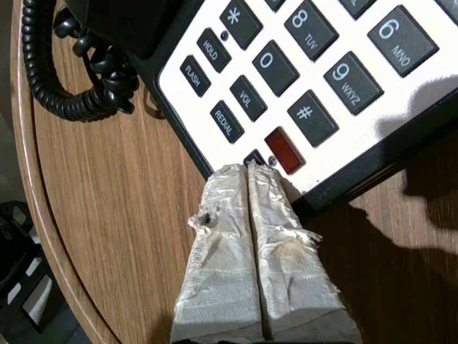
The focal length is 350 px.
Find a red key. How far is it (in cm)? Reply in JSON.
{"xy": [284, 149], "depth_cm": 11.3}
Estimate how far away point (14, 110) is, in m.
0.262
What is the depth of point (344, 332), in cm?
6.8
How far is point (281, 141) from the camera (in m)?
0.113
